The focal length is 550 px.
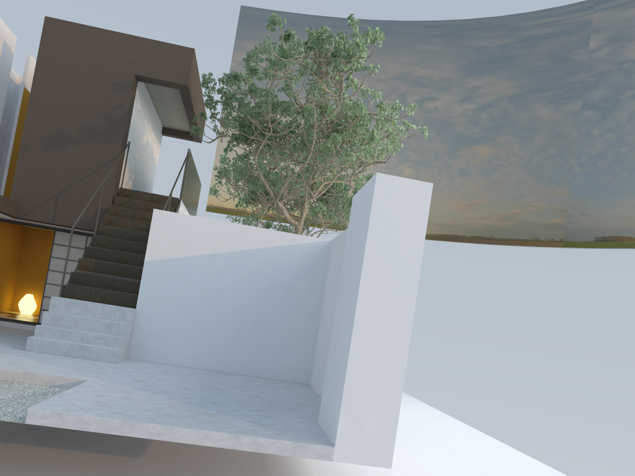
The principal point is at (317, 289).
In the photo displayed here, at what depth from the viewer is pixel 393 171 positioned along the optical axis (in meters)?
21.8

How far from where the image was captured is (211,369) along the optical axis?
26.8ft

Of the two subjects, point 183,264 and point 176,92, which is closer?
point 183,264

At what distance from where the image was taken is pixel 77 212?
10.0 metres

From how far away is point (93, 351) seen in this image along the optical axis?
7234mm

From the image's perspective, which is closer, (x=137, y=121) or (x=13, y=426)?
(x=13, y=426)

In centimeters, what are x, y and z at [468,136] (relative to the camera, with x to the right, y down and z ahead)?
(578, -589, 2097)

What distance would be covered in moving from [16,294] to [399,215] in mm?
11691

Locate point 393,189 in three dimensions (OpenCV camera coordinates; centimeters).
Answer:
(62, -82, 450)

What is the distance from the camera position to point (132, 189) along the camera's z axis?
11.6 metres

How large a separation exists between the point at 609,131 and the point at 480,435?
12.7 metres

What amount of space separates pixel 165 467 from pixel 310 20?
71.4 feet

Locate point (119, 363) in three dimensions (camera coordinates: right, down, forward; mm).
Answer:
(-2644, 988, 7330)

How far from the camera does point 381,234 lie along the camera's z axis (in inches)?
176

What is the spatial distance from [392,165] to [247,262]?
14.9 metres

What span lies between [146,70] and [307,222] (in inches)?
295

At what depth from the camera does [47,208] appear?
9.97 m

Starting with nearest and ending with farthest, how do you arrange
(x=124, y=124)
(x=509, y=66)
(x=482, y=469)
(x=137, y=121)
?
1. (x=482, y=469)
2. (x=124, y=124)
3. (x=137, y=121)
4. (x=509, y=66)

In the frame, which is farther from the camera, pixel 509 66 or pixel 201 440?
pixel 509 66

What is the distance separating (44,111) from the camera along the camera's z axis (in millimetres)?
10026

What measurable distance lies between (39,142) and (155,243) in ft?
12.5

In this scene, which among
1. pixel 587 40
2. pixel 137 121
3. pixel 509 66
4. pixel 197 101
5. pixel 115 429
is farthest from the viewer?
pixel 509 66

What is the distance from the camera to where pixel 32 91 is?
10.0 meters
